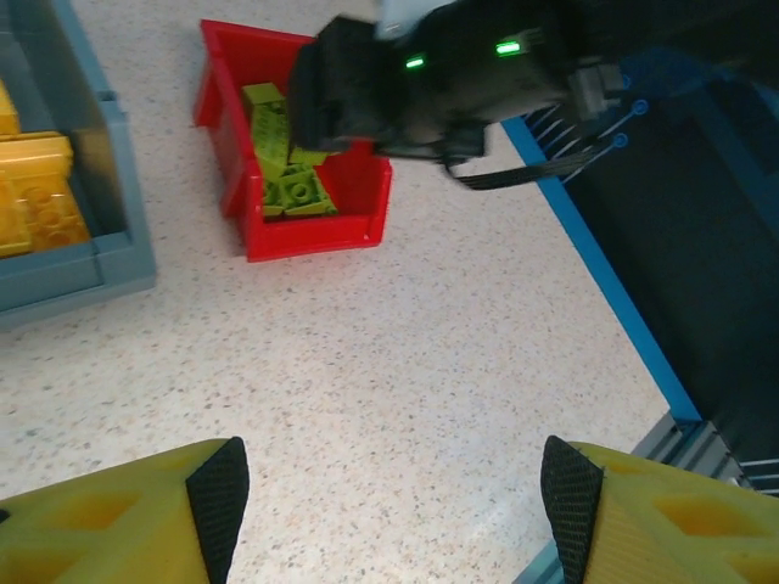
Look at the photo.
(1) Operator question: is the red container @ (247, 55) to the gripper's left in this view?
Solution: yes
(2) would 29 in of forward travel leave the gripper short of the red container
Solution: no
